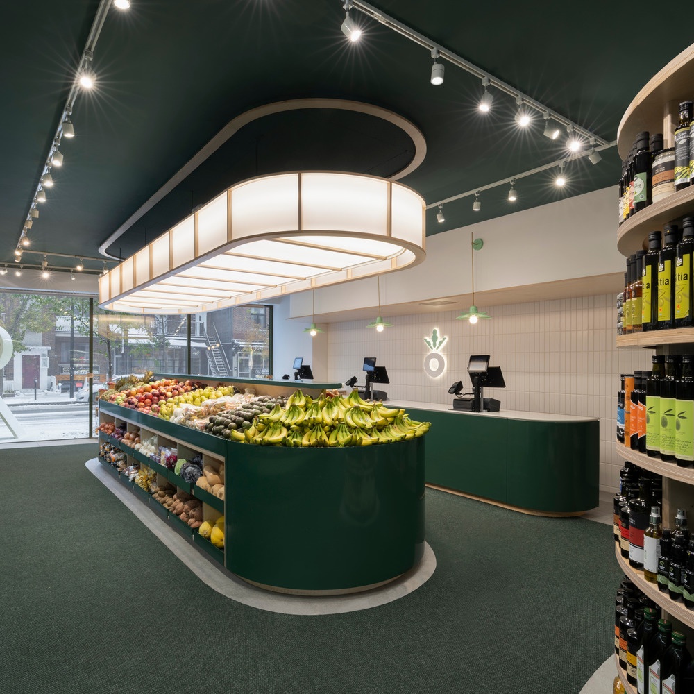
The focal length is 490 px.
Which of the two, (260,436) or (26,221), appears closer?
(260,436)

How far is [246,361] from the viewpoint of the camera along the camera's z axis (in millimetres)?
12352

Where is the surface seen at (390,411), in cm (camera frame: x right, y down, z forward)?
(38, 56, 430)

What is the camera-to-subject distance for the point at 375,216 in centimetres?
336

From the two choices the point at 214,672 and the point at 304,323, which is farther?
the point at 304,323

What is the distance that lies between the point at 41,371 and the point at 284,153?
811 centimetres

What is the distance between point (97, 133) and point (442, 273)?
452 centimetres

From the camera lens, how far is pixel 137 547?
4520mm

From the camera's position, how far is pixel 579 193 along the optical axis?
17.9ft

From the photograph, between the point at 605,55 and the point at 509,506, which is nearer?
the point at 605,55

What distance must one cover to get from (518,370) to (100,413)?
6.85 meters

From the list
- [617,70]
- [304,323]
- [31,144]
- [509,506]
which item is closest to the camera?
[617,70]

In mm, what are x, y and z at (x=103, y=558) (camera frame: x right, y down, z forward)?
(-2095, 1820, 4250)

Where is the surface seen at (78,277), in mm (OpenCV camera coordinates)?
(-5445, -1402, 10016)

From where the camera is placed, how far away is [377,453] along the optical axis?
3.66 metres

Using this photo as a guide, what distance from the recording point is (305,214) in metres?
3.28

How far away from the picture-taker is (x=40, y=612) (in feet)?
10.9

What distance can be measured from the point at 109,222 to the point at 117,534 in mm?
4211

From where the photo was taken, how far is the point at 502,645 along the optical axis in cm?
293

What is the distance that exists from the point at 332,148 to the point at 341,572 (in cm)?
363

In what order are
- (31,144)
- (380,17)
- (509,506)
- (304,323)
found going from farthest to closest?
(304,323), (509,506), (31,144), (380,17)

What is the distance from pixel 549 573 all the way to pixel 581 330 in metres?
3.70

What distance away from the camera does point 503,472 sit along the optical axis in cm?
579
